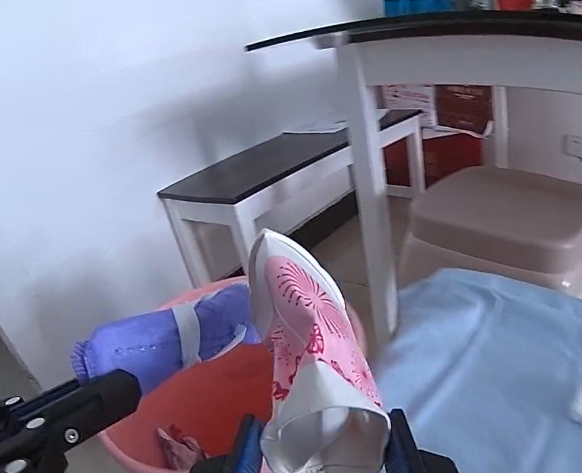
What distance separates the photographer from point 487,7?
0.61 meters

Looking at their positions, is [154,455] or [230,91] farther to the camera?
[230,91]

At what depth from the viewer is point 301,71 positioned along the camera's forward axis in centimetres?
143.3

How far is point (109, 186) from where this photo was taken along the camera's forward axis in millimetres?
969

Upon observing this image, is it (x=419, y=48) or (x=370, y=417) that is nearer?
(x=370, y=417)

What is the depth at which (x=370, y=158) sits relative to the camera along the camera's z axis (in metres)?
0.71

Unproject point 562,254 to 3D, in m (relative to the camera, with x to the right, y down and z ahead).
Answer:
(0.341, 0.009, 0.448)

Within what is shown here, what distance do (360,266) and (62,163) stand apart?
1007 mm

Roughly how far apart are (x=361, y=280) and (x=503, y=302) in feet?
3.46

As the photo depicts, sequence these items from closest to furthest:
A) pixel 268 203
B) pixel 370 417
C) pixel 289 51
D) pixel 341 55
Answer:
1. pixel 370 417
2. pixel 341 55
3. pixel 268 203
4. pixel 289 51

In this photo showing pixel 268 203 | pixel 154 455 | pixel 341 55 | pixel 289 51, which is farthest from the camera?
pixel 289 51

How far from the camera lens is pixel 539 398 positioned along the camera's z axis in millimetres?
243

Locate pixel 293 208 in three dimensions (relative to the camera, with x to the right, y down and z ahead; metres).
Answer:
(0.008, -0.104, 1.523)

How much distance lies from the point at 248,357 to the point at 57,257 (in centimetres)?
68.2

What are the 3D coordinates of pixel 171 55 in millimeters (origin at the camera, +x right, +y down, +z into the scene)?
(-325, -503, 1035)

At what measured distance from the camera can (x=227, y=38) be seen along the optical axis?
45.86 inches

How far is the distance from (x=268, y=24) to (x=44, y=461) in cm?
141.5

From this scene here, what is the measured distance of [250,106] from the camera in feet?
4.21

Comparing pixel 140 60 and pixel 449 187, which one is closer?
pixel 449 187

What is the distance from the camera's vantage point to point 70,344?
914 millimetres

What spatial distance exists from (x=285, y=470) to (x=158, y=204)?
1.05m

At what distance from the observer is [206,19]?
1093 mm

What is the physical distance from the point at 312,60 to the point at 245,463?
1555 mm
